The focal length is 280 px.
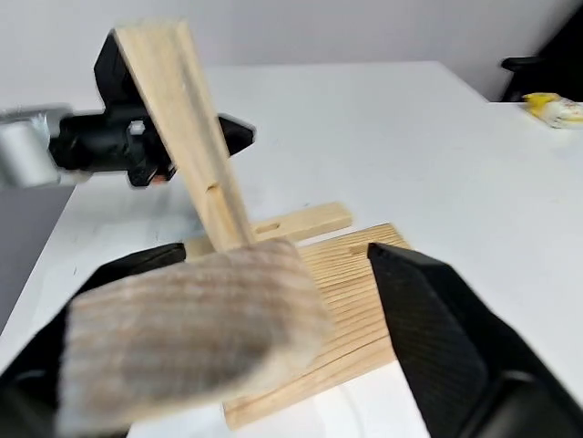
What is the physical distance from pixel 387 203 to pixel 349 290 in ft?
0.546

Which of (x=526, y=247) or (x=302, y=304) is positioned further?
(x=526, y=247)

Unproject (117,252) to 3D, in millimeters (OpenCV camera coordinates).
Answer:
(-198, 20, 332)

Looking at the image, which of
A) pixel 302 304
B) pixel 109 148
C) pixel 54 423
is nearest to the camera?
pixel 54 423

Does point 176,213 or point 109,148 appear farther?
point 176,213

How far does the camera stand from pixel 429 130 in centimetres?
51.7

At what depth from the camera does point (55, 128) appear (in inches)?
8.31

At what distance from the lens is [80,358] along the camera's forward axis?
0.178ft

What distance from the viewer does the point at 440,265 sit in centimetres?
7.1

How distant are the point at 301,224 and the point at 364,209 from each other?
0.102 metres

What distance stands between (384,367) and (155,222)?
1.026 ft

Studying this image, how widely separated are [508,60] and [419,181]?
3.380 ft

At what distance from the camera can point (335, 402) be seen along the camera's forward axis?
22.2 centimetres

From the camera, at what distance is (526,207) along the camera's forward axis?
1.274ft

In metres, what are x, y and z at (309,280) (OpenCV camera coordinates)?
(0.007, 0.013, 0.080)

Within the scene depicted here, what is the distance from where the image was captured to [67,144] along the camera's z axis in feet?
0.691

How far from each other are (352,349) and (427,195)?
0.889ft

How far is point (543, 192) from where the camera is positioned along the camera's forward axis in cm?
40.9

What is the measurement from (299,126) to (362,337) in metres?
0.404

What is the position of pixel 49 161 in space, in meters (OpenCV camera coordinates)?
(-0.183, -0.058, 0.216)

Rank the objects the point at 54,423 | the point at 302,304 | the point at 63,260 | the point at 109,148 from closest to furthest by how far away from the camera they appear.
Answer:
the point at 54,423 < the point at 302,304 < the point at 109,148 < the point at 63,260

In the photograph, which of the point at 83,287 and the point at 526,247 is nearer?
the point at 83,287

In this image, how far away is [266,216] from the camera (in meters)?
0.370
